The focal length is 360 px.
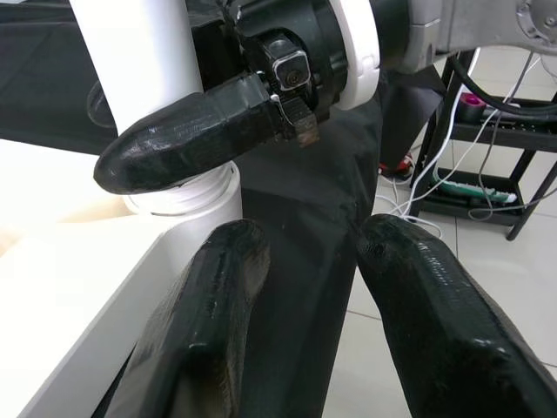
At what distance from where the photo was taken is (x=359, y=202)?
23.4 cm

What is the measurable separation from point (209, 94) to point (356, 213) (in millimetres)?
140

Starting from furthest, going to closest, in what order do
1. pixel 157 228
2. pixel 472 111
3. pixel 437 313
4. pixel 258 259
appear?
pixel 472 111, pixel 157 228, pixel 258 259, pixel 437 313

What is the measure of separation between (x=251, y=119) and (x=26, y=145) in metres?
0.143

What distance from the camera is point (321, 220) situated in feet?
0.726

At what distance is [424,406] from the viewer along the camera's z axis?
0.216 ft

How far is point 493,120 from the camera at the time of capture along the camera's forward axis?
2.591ft

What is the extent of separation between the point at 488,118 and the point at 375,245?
0.843 meters

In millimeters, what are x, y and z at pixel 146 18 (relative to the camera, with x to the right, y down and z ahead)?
(-42, -58, 109)

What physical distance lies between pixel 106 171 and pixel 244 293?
73 millimetres

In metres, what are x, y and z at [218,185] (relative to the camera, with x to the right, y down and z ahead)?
(-0.026, -0.009, 0.144)

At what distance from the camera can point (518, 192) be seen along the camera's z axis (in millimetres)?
931

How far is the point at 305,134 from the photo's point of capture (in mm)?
119

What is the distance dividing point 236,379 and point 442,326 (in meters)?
0.037

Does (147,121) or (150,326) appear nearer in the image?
(150,326)

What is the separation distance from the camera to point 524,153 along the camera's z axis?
0.934 m

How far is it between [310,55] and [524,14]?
0.070 metres

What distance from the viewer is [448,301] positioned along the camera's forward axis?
6.1 centimetres

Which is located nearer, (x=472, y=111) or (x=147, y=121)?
(x=147, y=121)

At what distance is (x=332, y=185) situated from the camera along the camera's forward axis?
0.793 feet

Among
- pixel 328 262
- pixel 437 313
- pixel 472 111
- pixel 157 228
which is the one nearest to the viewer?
pixel 437 313

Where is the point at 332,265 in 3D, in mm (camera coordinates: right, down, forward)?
(28, 33, 197)
